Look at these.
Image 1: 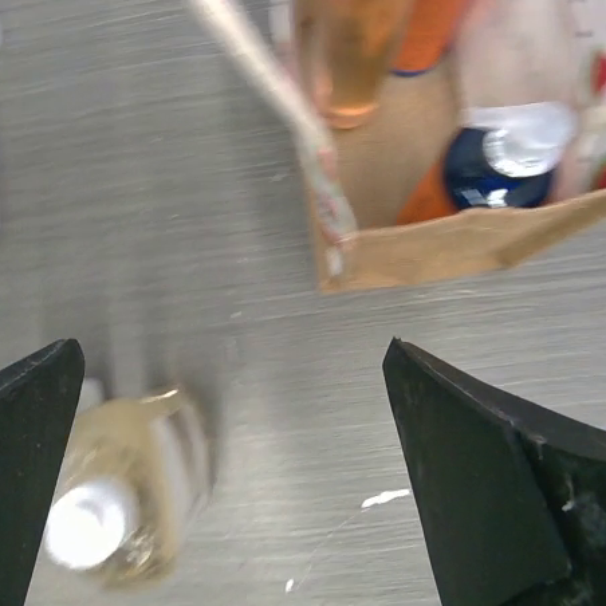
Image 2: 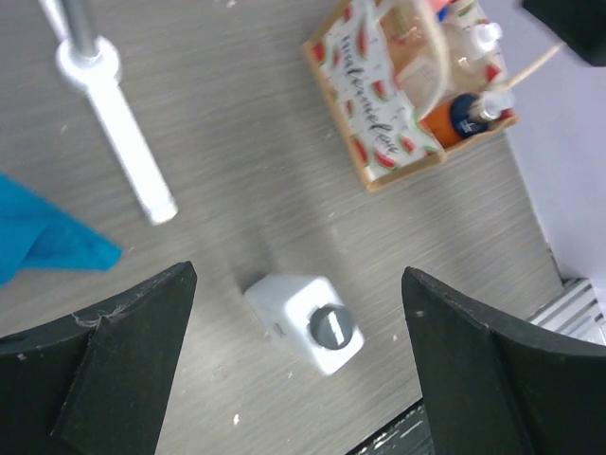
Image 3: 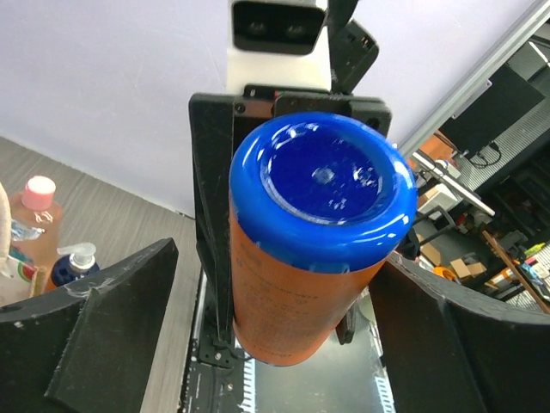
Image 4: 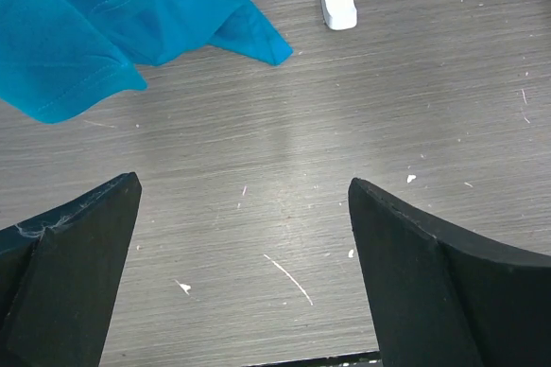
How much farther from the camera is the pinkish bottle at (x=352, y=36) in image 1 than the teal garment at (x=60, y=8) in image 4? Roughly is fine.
141 millimetres
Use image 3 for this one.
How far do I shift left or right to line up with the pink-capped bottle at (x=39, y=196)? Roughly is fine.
283 millimetres left
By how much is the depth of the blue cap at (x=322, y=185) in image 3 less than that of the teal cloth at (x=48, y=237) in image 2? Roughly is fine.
277 millimetres
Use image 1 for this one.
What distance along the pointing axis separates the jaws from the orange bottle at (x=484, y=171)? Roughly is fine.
roughly 116 millimetres
